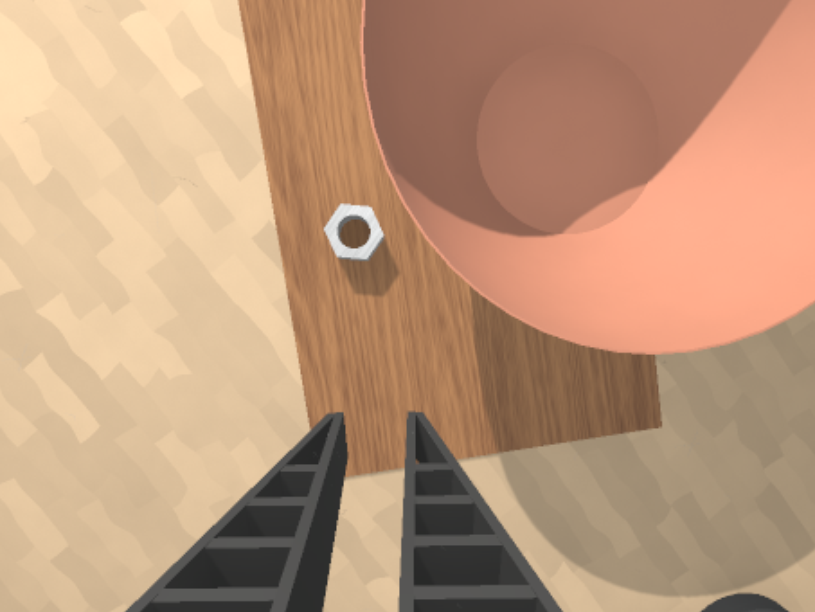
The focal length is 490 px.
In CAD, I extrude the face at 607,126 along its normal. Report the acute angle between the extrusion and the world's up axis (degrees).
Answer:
0°
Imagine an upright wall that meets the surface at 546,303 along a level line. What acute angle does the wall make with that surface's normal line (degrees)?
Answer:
63°
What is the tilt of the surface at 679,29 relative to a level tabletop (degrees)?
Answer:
53°
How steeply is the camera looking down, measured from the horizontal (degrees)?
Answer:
88°
